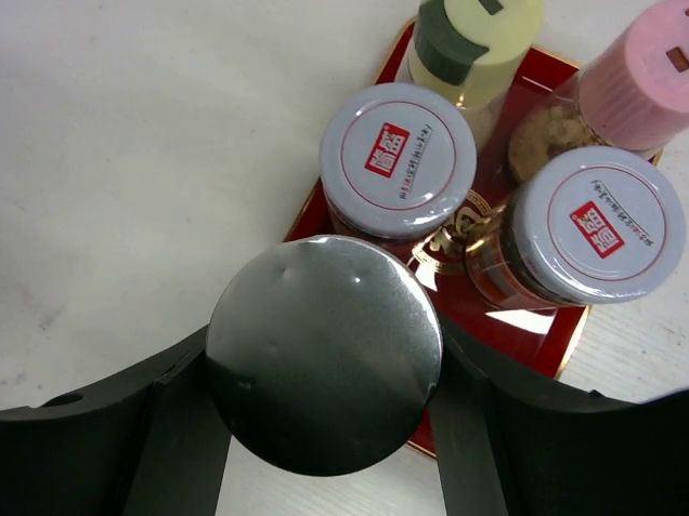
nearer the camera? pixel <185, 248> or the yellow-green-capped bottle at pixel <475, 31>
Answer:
the yellow-green-capped bottle at pixel <475, 31>
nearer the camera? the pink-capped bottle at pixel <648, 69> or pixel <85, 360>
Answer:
the pink-capped bottle at pixel <648, 69>
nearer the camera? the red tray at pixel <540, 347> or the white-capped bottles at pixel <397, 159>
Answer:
the white-capped bottles
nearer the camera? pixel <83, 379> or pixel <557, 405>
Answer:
pixel <557, 405>
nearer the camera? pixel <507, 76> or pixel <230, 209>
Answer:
pixel <507, 76>
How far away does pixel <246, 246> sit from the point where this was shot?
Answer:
around 0.260 metres
